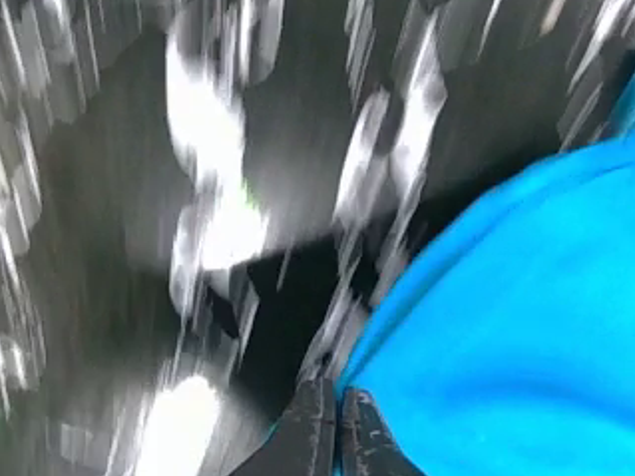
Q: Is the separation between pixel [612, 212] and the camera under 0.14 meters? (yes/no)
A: No.
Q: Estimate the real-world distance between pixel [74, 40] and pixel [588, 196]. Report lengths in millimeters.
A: Approximately 160 millimeters.
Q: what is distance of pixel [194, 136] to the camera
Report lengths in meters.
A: Approximately 0.217 meters.
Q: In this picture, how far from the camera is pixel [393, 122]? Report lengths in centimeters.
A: The camera is 23.3 centimeters from pixel [393, 122].
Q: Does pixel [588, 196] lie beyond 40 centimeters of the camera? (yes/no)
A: No.
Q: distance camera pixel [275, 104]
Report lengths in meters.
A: Its depth is about 0.223 meters.
